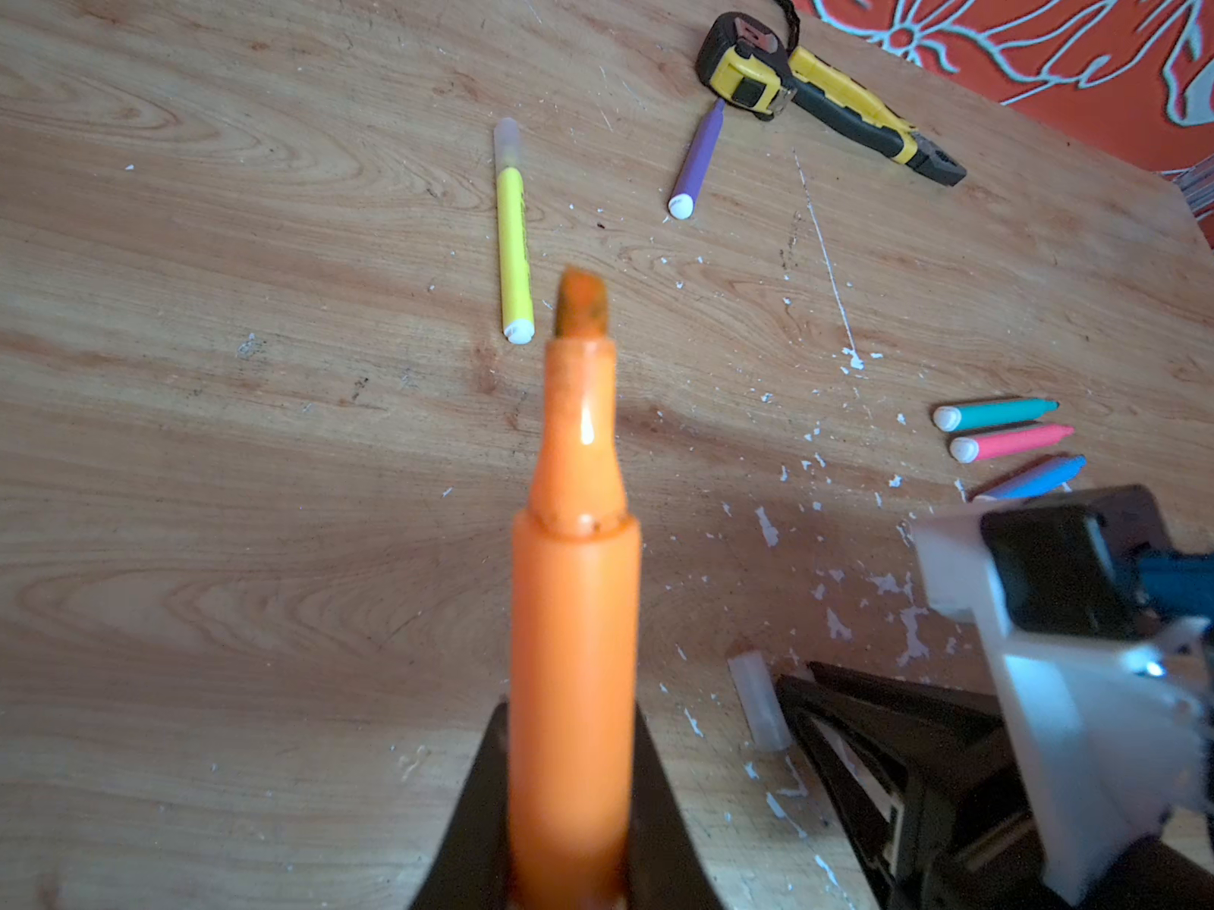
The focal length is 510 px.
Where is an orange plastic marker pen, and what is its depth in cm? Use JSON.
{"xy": [574, 532], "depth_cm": 5.6}
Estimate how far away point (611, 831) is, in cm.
6.1
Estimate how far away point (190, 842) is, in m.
0.164
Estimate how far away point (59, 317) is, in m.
0.205
